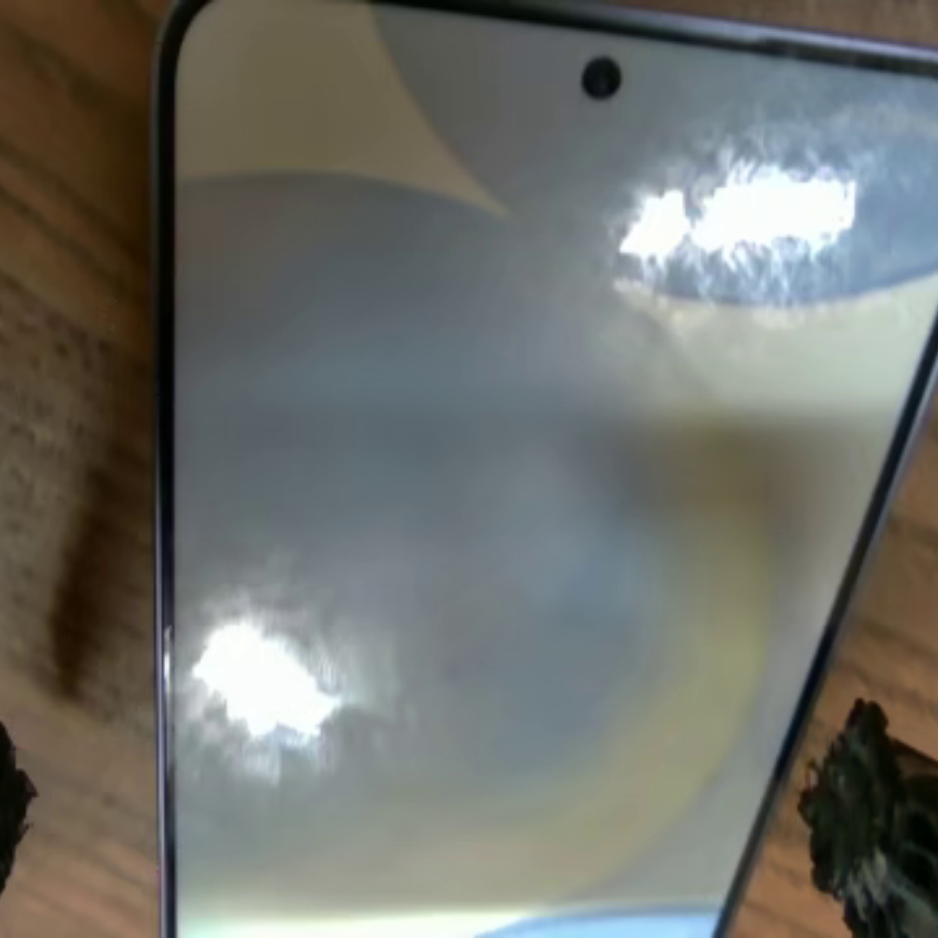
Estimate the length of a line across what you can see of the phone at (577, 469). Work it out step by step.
True size ≈ 8.2 cm
Edges: (160, 469), (902, 469)
Apparent size = 902 − 160 = 742 px
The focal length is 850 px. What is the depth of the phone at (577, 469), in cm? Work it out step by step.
Distance from the camera = focal length × true size ÷ apparent size = 850 × 8.2 ÷ 742 = 9.4 cm
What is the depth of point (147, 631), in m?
0.102
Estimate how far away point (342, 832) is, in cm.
11.0
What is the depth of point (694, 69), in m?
0.077
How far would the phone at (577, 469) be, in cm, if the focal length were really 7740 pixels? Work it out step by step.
Distance from the camera = focal length × true size ÷ apparent size = 7740 × 8.2 ÷ 742 = 85.5 cm
